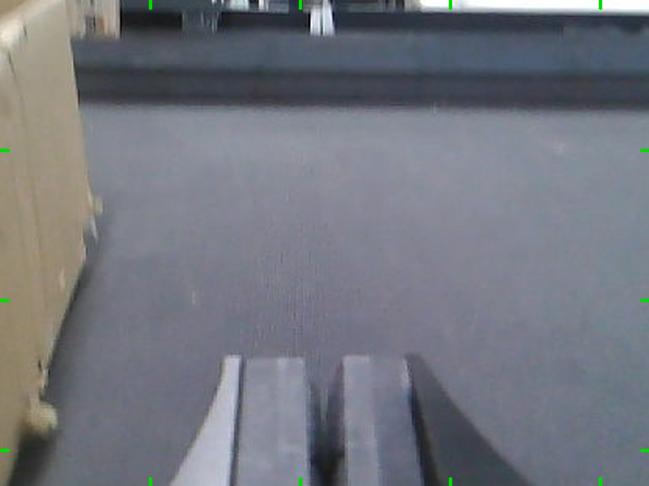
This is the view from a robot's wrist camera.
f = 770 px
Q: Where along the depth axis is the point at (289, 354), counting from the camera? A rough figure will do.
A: The point at (289, 354) sits about 458 millimeters away.
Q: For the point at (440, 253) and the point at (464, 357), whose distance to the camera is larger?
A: Farther: the point at (440, 253)
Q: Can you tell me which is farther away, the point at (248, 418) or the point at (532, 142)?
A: Looks like the point at (532, 142).
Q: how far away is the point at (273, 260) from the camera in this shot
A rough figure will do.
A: The point at (273, 260) sits about 567 millimeters away.
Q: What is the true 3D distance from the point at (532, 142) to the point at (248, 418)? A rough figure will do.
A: Approximately 770 millimeters.
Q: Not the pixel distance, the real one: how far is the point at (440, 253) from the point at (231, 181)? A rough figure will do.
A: Roughly 223 millimeters in a straight line.
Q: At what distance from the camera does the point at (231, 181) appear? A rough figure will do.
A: The depth is 711 millimeters.
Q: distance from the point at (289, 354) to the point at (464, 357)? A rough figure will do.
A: About 103 millimeters.
